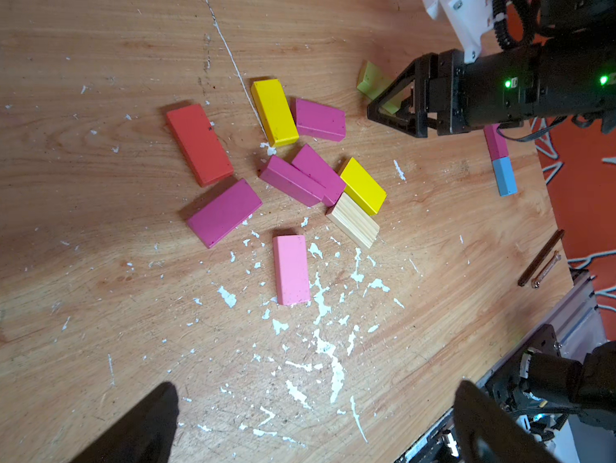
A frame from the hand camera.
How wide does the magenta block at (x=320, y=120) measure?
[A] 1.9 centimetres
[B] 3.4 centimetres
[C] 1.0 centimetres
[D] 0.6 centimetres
B
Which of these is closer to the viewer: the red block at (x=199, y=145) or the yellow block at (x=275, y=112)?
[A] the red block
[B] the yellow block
A
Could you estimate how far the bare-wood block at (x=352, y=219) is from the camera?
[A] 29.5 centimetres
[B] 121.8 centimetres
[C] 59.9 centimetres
A
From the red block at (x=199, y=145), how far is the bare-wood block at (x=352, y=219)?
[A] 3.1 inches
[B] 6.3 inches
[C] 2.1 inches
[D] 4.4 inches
B
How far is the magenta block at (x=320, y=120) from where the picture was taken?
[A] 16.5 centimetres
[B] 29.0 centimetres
B
